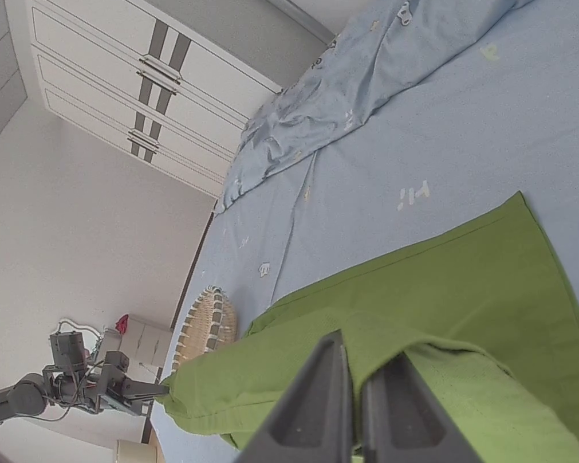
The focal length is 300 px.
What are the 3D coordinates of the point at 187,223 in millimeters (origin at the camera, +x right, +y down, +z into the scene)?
(-1053, -62, 3067)

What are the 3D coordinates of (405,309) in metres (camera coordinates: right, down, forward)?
(0.115, 0.082, 0.287)

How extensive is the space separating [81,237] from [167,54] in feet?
7.846

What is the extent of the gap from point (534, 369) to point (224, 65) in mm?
1432

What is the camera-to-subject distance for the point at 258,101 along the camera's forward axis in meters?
1.381

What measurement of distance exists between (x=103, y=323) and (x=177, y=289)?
93.1 centimetres

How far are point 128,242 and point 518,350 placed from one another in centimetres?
335.9

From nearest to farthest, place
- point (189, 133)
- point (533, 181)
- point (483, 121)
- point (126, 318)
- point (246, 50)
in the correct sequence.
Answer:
point (533, 181), point (483, 121), point (246, 50), point (189, 133), point (126, 318)

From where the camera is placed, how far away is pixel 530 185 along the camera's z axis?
0.211 m

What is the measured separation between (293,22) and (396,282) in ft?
5.154

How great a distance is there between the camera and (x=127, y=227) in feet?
9.747

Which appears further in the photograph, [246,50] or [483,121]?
[246,50]

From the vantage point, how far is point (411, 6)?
0.413 m

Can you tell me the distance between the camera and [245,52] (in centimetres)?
118.5

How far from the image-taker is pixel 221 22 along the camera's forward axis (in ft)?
3.749

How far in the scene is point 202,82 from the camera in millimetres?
1355

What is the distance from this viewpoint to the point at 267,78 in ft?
4.027

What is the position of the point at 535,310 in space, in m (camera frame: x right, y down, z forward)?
(0.181, 0.068, 0.177)

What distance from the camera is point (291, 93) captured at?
36.79 inches

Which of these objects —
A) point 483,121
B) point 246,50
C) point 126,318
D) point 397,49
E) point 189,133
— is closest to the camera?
point 483,121

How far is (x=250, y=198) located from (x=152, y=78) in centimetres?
99.9

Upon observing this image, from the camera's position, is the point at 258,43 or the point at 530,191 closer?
the point at 530,191

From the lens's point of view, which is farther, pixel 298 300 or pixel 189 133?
pixel 189 133
